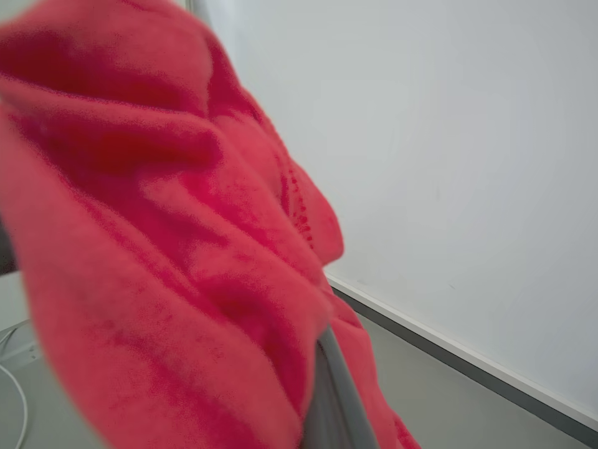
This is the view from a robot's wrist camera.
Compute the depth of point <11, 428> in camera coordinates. about 0.415 m
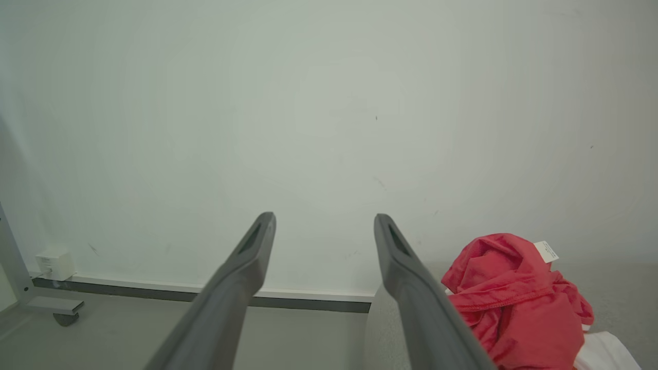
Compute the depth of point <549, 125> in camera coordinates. about 0.583 m
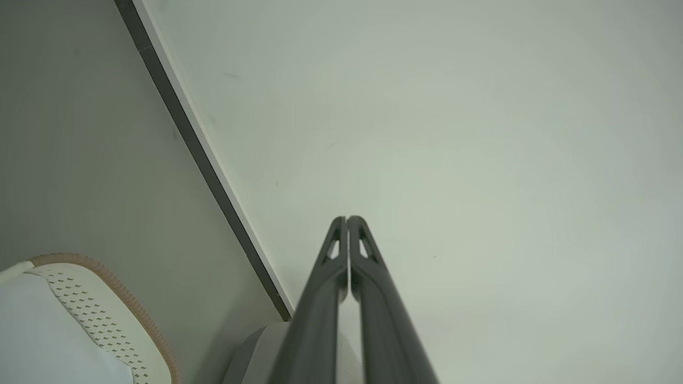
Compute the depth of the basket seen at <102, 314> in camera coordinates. about 0.330 m
